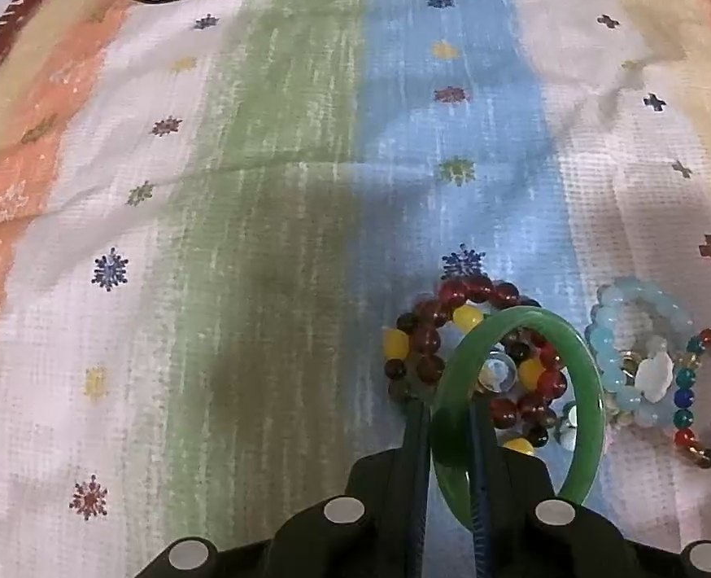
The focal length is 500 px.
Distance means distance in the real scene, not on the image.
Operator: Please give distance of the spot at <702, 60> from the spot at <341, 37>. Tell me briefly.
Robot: My estimate is 28.0cm.
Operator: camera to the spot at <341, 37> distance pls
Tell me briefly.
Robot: 32.8cm or so.
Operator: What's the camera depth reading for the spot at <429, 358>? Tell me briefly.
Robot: 22.1cm from the camera.
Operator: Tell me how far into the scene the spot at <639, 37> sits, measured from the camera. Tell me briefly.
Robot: Roughly 31.3cm.
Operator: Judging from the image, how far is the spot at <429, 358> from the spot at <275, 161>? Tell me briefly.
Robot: Roughly 14.3cm.
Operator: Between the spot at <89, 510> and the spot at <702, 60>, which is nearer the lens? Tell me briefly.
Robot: The spot at <89, 510> is closer.
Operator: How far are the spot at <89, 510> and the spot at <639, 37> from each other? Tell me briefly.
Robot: I get 47.8cm.
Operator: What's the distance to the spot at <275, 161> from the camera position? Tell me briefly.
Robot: Estimated at 27.9cm.
